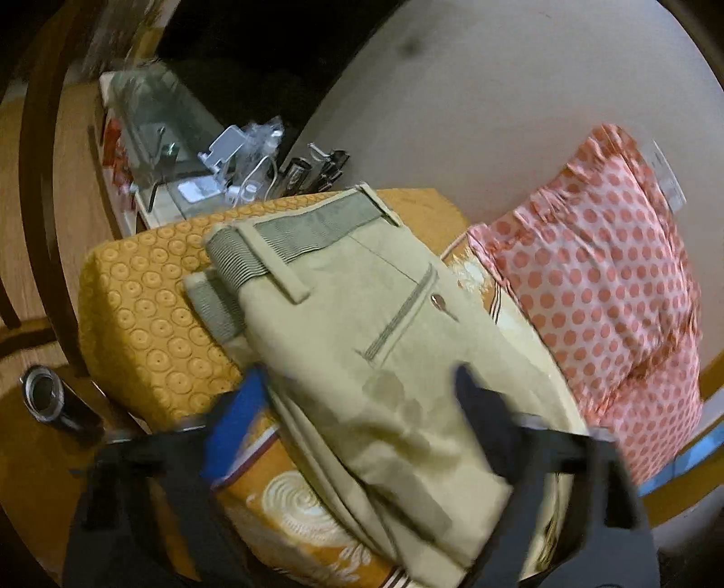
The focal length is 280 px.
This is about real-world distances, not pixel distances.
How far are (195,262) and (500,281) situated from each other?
0.44 m

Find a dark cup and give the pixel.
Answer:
[45,394]

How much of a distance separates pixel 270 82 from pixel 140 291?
62.0 cm

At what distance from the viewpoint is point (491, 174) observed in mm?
501

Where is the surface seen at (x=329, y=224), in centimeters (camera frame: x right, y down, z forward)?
(-2.0, -4.7, 17.6)

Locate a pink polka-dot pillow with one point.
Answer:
(602, 281)

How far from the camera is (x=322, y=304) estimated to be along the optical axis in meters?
0.13

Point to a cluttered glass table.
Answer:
(190, 149)

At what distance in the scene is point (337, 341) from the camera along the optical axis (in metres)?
0.12

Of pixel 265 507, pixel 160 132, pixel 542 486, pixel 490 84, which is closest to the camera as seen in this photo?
pixel 542 486

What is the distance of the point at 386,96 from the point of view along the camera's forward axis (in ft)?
1.75

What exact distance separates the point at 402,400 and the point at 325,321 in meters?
0.05

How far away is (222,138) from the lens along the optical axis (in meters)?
0.45

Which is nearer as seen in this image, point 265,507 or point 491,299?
point 265,507

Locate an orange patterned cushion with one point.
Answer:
(145, 317)

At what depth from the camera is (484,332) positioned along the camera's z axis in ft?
0.60

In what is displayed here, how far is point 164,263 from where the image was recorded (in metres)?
0.11

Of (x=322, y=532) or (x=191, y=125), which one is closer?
(x=322, y=532)

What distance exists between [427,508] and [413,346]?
8.4cm

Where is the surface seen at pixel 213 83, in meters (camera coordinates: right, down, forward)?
(-0.434, -0.628, 0.547)

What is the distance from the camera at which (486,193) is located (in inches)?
20.52
